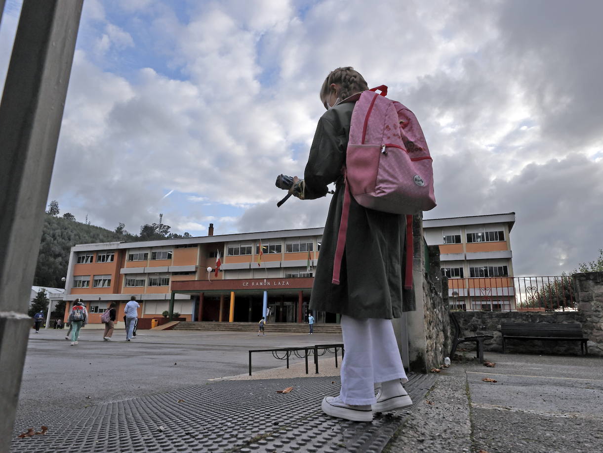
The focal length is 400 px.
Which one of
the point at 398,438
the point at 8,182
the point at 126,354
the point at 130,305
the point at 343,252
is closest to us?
the point at 8,182

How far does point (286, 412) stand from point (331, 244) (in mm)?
872

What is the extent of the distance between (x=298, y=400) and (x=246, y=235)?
4573cm

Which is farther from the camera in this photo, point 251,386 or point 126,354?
point 126,354

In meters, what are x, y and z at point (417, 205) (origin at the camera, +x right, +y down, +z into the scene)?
(0.58, -0.10, 1.99)

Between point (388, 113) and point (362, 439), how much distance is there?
1.55 m

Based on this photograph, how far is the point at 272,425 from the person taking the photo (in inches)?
66.5

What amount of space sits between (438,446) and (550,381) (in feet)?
10.4

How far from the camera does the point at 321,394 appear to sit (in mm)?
2588

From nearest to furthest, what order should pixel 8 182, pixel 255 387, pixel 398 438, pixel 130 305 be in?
pixel 8 182
pixel 398 438
pixel 255 387
pixel 130 305

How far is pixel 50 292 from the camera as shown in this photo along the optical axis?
5591 centimetres

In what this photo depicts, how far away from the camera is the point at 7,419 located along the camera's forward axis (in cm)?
69

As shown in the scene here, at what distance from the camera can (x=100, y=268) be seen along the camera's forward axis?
53.3m

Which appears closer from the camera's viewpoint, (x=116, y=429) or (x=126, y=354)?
(x=116, y=429)

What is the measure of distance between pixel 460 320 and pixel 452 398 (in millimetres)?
7748

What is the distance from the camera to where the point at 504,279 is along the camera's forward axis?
13.1 meters

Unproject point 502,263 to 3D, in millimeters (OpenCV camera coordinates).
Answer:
(19708, 3592, 38505)

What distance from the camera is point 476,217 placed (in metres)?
39.5

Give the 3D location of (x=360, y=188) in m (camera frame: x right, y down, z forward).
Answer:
(0.29, -0.19, 1.96)

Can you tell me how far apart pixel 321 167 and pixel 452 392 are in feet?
6.62

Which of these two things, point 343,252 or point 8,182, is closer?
point 8,182

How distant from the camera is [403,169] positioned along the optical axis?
1938 millimetres

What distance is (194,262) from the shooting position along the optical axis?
160ft
